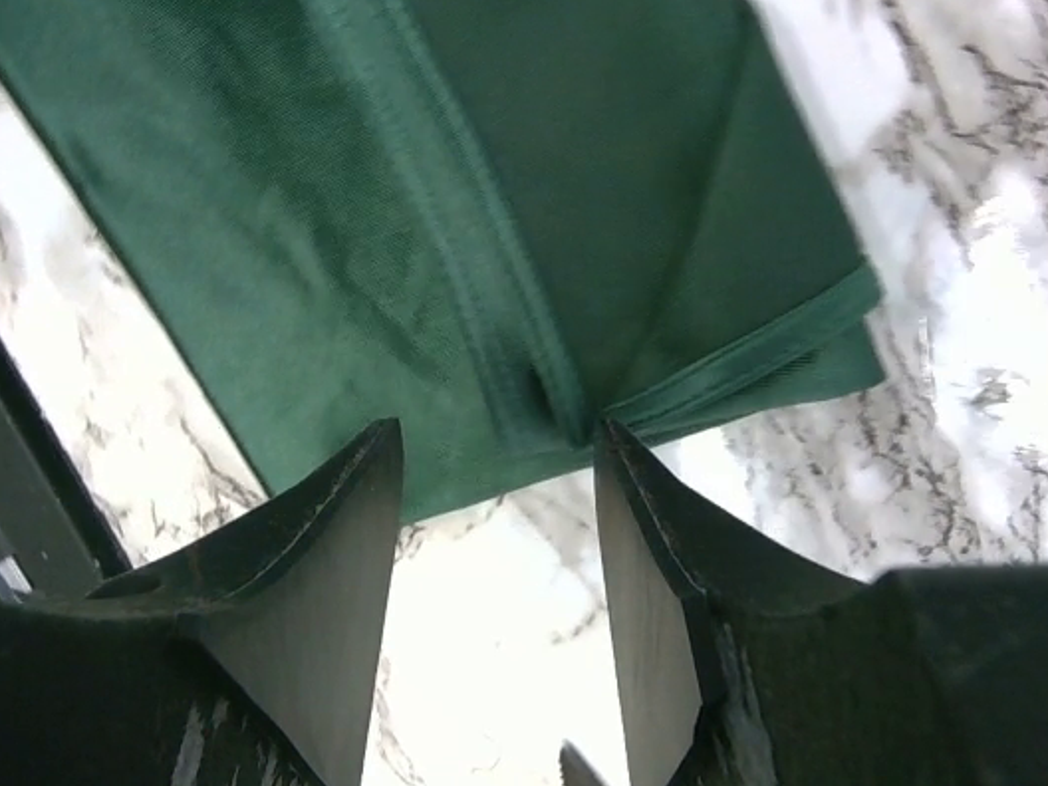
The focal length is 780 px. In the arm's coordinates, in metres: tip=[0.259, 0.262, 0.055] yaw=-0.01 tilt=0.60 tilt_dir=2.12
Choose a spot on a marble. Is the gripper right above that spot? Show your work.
Marble: pixel (955, 4)
Spot straight below the gripper: (539, 383)
Error right in the image ≈ 0.071 m
Error up in the image ≈ 0.077 m
Image right, in the arm's axes = (cos(yaw), sin(yaw)) = (cos(-0.01), sin(-0.01)) = (1.000, -0.010)
Image up, in the arm's axes = (-sin(yaw), cos(yaw)) = (0.010, 1.000)
Move = error right × image right + error up × image up = 0.071 × (1.000, -0.010) + 0.077 × (0.010, 1.000) = (0.072, 0.076) m
Target = tip + move = (0.259, 0.262) + (0.072, 0.076) = (0.331, 0.338) m
Distance to move = √(0.072² + 0.076²) = 0.105 m
Lined up (within 0.02 m)? 0.105 ≥ 0.02, so no
